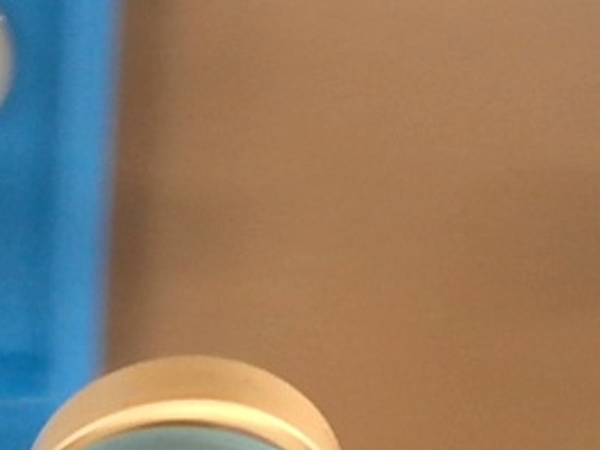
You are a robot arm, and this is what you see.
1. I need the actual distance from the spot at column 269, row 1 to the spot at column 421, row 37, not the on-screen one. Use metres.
approximately 0.060 metres
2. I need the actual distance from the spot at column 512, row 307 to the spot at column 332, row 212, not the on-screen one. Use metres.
approximately 0.093 metres
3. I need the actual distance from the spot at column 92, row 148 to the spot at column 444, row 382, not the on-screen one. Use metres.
approximately 0.194 metres
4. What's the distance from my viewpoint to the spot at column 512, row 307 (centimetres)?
approximately 39.3 centimetres
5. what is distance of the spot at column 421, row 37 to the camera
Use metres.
approximately 0.344 metres
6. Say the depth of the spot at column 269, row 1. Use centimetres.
approximately 33.3 centimetres
